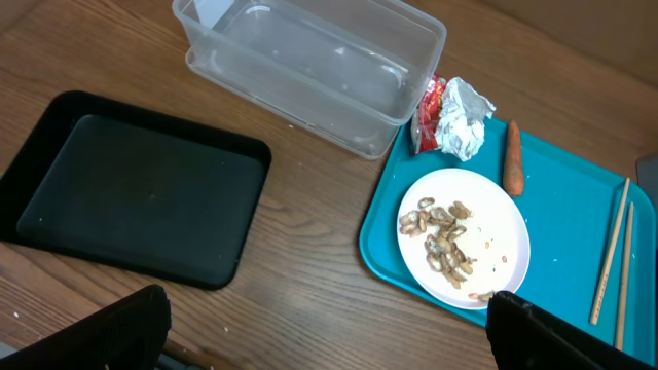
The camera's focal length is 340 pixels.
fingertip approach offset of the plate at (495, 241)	30 cm
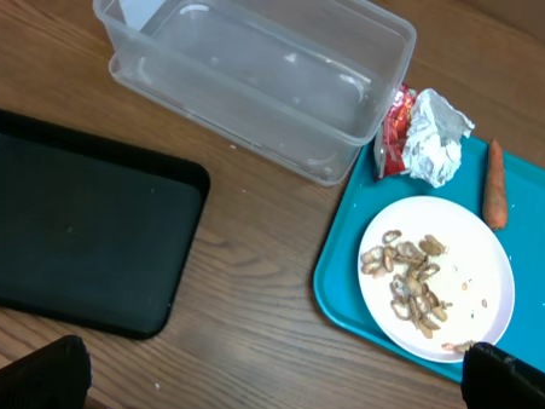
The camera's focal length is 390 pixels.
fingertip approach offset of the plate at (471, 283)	30 cm
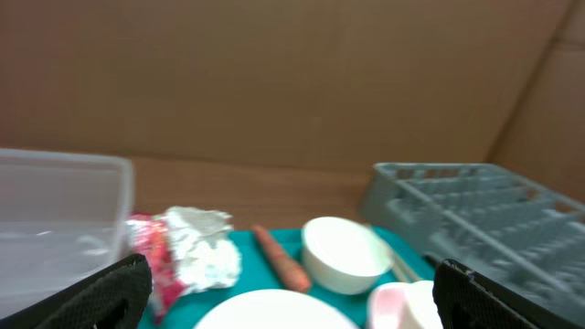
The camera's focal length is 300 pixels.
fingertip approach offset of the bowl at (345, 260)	24 cm
